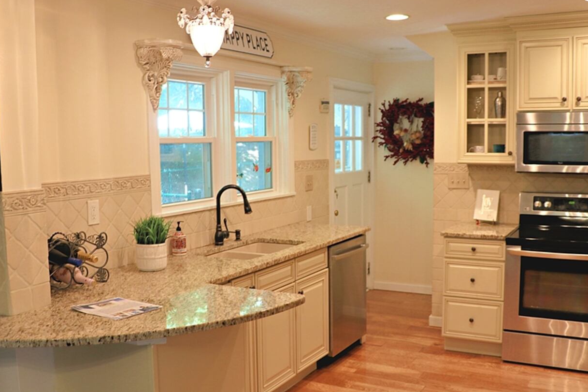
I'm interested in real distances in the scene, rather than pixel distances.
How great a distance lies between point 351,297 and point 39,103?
2.50 m

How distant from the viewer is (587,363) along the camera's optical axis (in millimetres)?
4153

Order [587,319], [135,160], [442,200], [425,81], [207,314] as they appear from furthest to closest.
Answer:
[425,81]
[442,200]
[587,319]
[135,160]
[207,314]

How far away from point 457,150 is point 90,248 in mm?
2865

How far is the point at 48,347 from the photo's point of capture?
7.47 feet

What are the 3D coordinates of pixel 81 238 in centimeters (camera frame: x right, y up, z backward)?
(-102, -20, -307)

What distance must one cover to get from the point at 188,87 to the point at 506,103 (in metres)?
2.32

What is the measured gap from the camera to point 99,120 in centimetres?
325

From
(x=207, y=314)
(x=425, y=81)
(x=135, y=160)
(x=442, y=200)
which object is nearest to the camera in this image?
(x=207, y=314)

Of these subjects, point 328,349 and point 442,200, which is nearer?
point 328,349

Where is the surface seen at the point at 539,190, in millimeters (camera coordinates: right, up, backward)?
(1852, 44, -4810)

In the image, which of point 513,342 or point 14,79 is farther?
point 513,342

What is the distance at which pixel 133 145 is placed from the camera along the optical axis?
344cm

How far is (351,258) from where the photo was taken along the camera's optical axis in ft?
14.7

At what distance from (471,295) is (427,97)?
221 centimetres

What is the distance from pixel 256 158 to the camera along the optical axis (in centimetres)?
467

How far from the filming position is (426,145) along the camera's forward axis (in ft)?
19.6

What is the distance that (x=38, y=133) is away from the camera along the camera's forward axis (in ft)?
8.92

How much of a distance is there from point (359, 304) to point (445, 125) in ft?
5.17

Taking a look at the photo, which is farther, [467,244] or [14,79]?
[467,244]

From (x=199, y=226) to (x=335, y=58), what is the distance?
2.28m

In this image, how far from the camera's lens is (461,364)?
4.36 meters

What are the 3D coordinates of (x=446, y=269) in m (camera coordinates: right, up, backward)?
(1.10, -0.53, -4.58)
